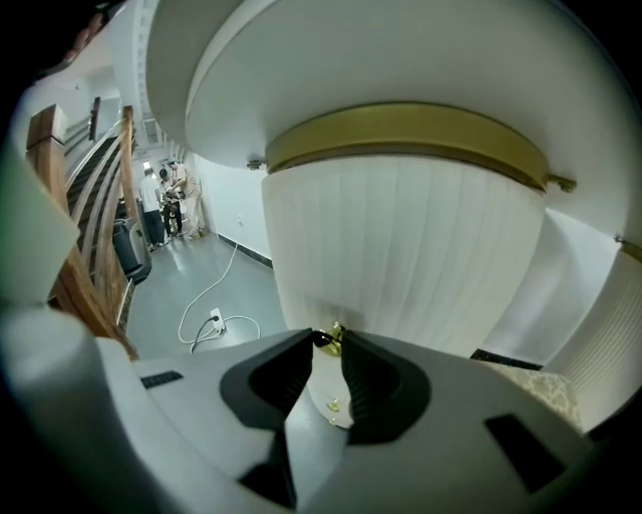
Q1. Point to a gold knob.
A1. <329, 339>

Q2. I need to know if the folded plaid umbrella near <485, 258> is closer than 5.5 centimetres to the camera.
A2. can't see any folded plaid umbrella

